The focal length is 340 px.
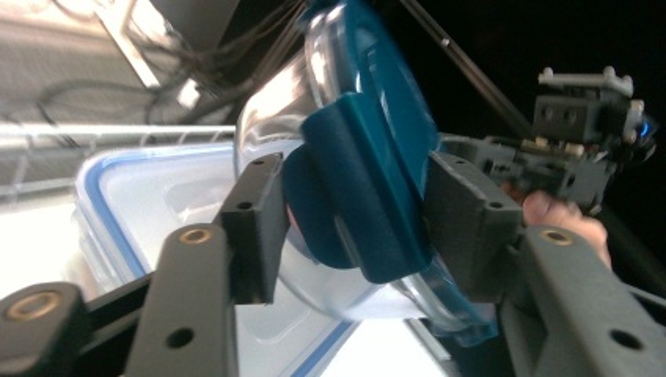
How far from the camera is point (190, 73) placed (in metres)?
1.47

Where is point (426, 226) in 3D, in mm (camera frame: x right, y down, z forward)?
(32, 13, 116)

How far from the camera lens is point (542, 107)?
10.54 inches

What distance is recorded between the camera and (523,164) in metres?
0.21

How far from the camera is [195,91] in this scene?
4.705 ft

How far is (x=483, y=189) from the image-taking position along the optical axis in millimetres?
86

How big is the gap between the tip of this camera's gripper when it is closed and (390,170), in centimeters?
1.2

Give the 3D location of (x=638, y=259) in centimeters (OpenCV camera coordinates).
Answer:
(90.4, 21.1, 100.2)

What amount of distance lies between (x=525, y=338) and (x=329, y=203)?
0.07m

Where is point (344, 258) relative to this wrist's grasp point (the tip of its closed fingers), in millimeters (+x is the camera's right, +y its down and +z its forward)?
(-6, 24, 14)

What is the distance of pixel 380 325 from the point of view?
2.003 feet

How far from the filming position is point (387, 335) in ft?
1.99

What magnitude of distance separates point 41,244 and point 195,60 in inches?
50.69

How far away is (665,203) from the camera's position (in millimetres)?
944

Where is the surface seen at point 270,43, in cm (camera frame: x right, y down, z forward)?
(-23.4, -54.8, 127.9)

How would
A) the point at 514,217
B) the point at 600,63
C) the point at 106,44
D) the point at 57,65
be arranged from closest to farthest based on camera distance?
the point at 514,217 < the point at 600,63 < the point at 57,65 < the point at 106,44

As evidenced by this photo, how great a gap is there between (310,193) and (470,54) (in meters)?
1.21

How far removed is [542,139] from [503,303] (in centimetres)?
23.8

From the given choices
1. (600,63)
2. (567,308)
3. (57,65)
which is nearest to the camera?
(567,308)

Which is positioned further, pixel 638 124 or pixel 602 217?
pixel 602 217

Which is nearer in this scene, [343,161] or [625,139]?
[343,161]

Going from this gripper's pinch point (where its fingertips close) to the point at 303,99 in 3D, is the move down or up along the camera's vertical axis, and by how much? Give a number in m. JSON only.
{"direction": "up", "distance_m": 0.038}

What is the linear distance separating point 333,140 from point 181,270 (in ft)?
0.19

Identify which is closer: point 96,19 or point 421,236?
point 421,236

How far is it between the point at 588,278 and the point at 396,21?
1.35 metres

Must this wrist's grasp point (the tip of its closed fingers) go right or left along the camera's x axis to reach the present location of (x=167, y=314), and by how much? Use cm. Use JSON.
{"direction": "left", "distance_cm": 3.7}

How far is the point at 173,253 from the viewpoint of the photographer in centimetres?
6.9
